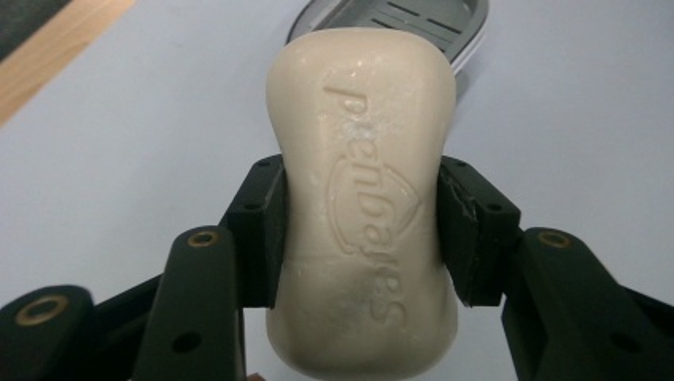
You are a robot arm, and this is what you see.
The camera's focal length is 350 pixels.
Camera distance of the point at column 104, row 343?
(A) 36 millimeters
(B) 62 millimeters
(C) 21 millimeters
B
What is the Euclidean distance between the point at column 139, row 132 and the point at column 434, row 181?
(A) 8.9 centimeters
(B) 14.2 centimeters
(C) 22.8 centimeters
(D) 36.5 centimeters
C
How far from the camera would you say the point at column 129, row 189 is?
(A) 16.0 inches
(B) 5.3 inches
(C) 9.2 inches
C
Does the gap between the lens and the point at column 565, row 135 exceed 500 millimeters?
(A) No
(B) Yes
A
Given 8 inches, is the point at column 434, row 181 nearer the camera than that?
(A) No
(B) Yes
B
